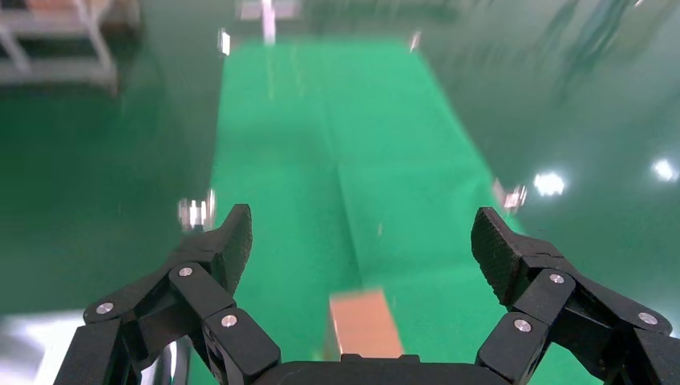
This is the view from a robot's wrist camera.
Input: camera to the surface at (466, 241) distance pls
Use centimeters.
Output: Close to 56.3cm.
